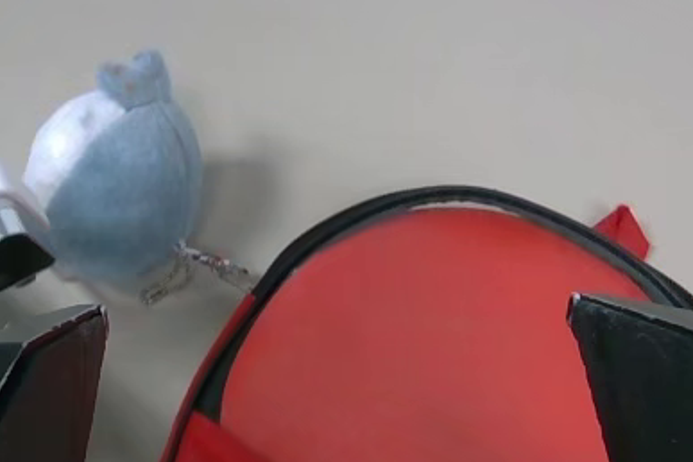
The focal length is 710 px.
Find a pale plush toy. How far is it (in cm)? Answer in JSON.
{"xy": [115, 158], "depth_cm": 26.6}
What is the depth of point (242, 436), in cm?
23.5
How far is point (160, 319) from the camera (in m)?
0.29
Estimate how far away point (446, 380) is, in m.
0.24
